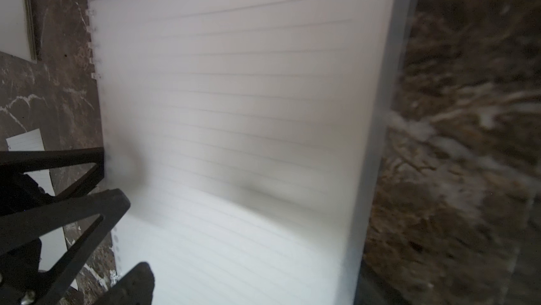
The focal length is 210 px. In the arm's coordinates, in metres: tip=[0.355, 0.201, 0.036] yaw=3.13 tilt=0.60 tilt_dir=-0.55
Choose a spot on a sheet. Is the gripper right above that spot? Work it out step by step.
Sheet: pixel (241, 110)
Going straight down, the gripper lands at: (271, 246)
Offset right in the image ≈ -0.017 m
Offset up in the image ≈ 0.066 m
Image right, in the arm's axes = (cos(yaw), sin(yaw)) = (cos(3.13), sin(3.13)) = (-1.000, 0.012)
Image up, in the arm's axes = (-sin(yaw), cos(yaw)) = (-0.012, -1.000)
Move = offset right × image right + offset up × image up = -0.017 × (-1.000, 0.012) + 0.066 × (-0.012, -1.000) = (0.016, -0.066) m
Target = tip + move = (0.355, 0.201) + (0.016, -0.066) = (0.371, 0.135) m
Distance to move = √(0.016² + (-0.066)²) = 0.068 m
Lined up (within 0.02 m)? 0.068 ≥ 0.02, so no
